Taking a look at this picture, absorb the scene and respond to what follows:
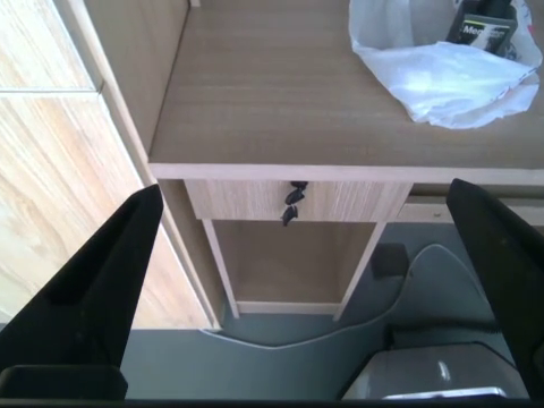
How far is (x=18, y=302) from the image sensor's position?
76.1 cm

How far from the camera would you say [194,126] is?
1.468 feet

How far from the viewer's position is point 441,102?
0.421m

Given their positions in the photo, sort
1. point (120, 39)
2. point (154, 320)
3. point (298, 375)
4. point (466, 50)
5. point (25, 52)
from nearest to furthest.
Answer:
point (25, 52)
point (120, 39)
point (466, 50)
point (154, 320)
point (298, 375)

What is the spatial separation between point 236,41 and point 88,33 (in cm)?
28.3

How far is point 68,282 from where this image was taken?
8.6 centimetres

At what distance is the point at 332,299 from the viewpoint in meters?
0.922

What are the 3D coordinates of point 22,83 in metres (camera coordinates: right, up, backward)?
(-0.207, 0.100, -0.310)

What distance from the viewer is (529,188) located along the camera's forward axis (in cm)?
49.2

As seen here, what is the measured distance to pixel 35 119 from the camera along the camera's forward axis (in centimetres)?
34.4

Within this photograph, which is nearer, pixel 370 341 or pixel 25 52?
pixel 25 52

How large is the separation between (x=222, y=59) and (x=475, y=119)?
1.063ft

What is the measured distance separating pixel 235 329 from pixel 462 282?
2.120 ft

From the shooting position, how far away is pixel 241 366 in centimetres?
94.5

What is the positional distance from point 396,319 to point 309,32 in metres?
0.768

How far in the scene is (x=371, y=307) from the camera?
40.26 inches

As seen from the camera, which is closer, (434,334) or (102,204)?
(102,204)

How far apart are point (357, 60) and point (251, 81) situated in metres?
0.151

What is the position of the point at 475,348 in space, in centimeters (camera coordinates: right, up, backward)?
(50.3, -35.9, -93.5)

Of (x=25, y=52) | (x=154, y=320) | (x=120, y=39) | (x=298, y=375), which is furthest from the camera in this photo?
(x=298, y=375)

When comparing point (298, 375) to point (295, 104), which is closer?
point (295, 104)

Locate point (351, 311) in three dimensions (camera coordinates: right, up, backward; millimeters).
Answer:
(213, -291, -1017)

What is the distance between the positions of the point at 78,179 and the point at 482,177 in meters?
0.452
